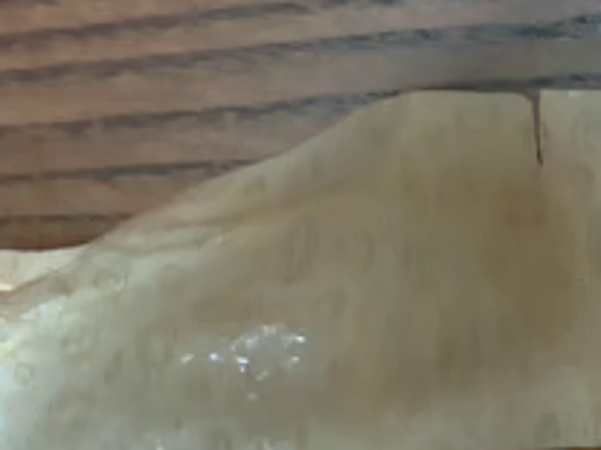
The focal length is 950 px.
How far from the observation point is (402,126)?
11.7 cm

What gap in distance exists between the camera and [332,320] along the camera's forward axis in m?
0.112

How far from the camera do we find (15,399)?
12.0 centimetres

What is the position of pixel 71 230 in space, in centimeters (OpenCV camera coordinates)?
(-3.9, 0.1, 16.8)

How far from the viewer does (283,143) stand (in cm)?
15.8

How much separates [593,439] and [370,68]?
71 millimetres

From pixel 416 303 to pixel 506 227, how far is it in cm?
1.4

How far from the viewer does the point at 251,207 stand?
0.118 metres

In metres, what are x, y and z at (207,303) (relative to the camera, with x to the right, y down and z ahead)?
(-0.011, 0.010, 0.115)

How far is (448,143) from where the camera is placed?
115mm

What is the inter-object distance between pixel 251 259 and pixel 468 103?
0.108 ft

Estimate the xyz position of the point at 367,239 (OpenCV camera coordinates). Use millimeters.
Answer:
(8, 2, 114)

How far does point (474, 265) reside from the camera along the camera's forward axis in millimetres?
113

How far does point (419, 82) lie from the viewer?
153 millimetres

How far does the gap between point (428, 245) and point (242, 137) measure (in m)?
0.056

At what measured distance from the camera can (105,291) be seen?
118mm

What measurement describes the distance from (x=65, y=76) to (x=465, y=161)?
8.1 centimetres

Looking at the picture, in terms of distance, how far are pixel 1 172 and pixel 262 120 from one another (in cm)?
4.8
